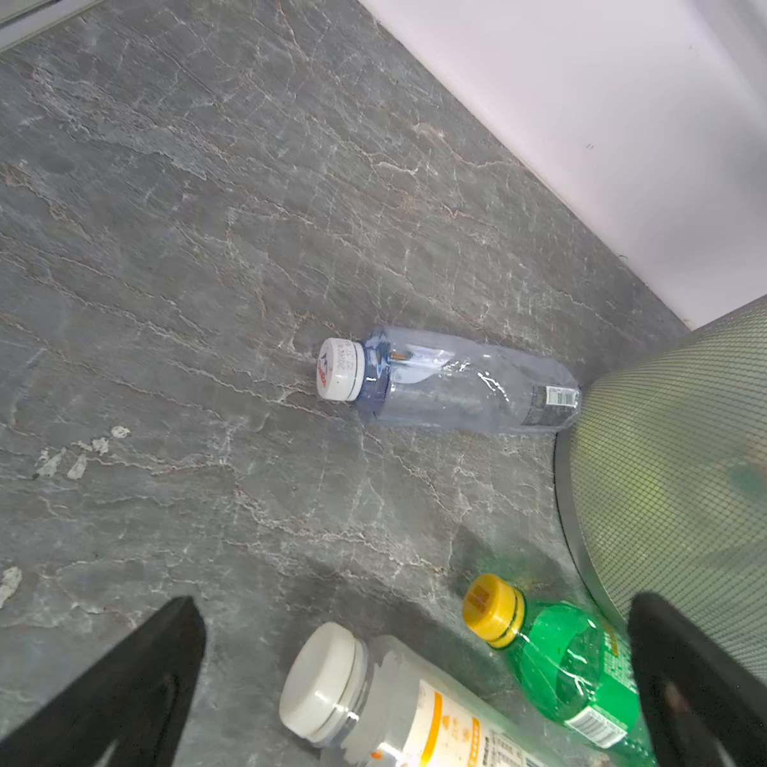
**How far above or below the gripper's pointing line is the green yellow-capped bottle in the wrist camera image? (Unit: meters) Answer in JSON. Use signs: + is up.**
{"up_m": -0.139}

**How far must the end effector travel sideways and vertically to aim directly at the orange-and-white label? (Unit: meters) Answer in JSON. Use signs: + is right and up.**
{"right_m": 0.021, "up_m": -0.124}

**how far in front of the tool tip is the green yellow-capped bottle, along the approach
(Unit: meters) Answer in JSON.**
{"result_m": 0.084}

**How far past the fingertips, in the pointing direction, is the orange-and-white label? (Unit: meters) Answer in JSON.**
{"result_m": 0.039}

**Is the yellow cap to the gripper's left or to its right? Answer in JSON.**
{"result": "right"}

